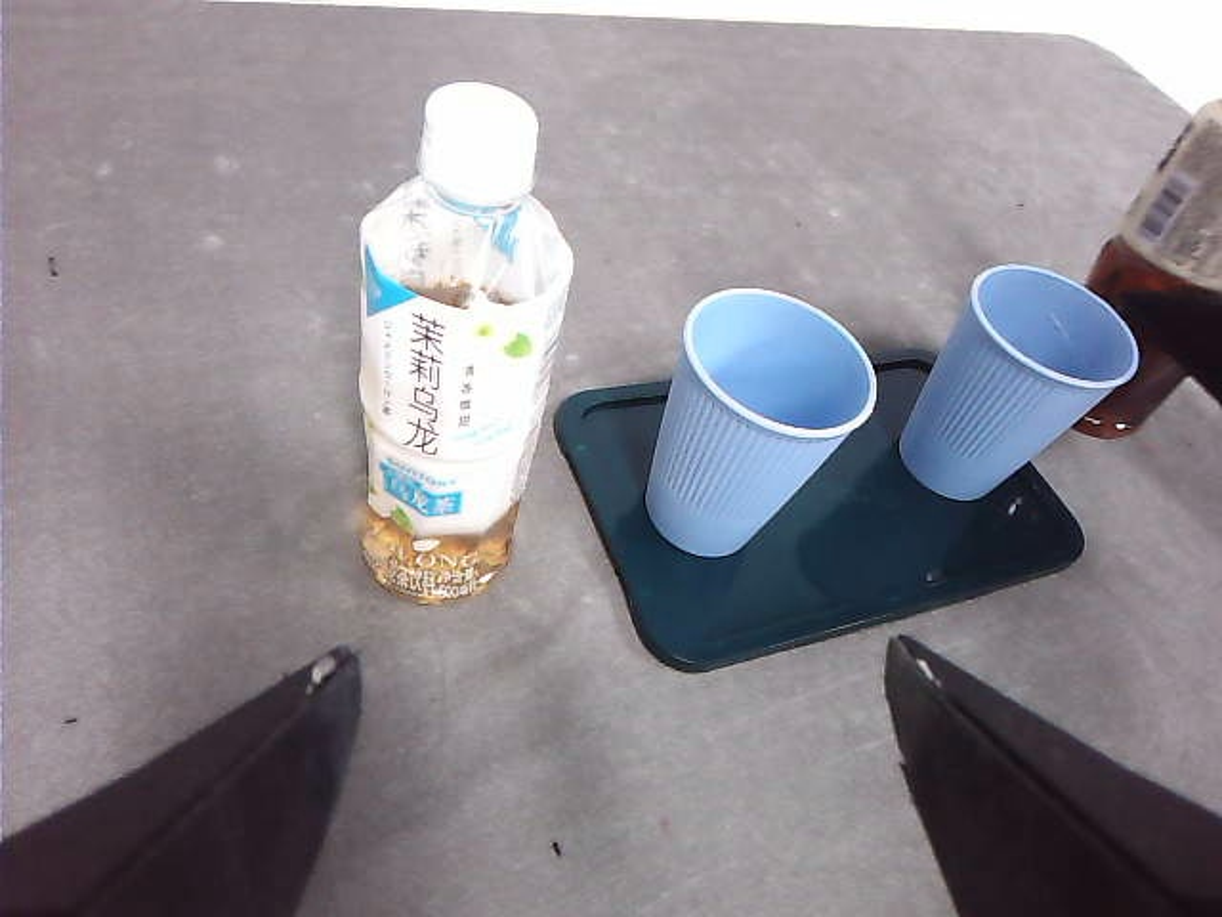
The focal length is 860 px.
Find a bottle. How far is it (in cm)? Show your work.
Pixel: (464, 256)
Edge pixels: (362, 341), (557, 344)
Span in pixels = √((557 − 362)² + (344 − 341)²) = 195 px
Real span ≈ 5.9 cm
Distance from the camera = focal length × real span ÷ span in pixels = 860 × 5.9 ÷ 195 = 26.0 cm
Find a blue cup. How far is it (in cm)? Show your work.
Pixel: (774, 383)
Edge pixels: (645, 503), (826, 316)
Span in pixels = √((826 − 645)² + (503 − 316)²) = 260 px
Real span ≈ 11.9 cm
Distance from the camera = focal length × real span ÷ span in pixels = 860 × 11.9 ÷ 260 = 39.4 cm
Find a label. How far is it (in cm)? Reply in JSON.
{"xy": [1173, 220], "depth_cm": 43.0}
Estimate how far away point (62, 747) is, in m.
0.302
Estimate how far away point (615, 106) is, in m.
0.646
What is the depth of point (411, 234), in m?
0.241
